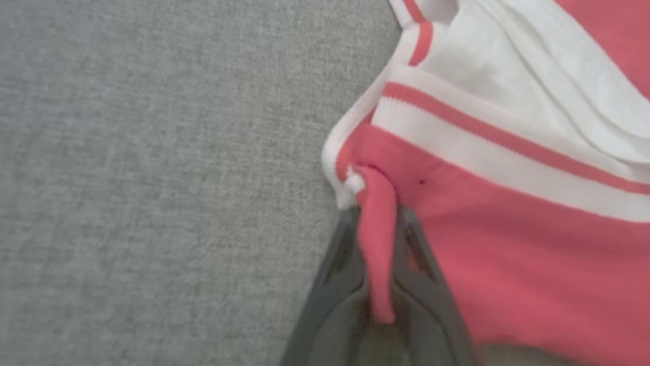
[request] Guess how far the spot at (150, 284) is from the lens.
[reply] 0.089m
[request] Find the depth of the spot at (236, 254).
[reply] 0.094m
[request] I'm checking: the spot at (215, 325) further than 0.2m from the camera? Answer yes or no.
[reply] No
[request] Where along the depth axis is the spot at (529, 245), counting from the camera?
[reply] 0.105m
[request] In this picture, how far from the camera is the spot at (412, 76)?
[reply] 0.100m
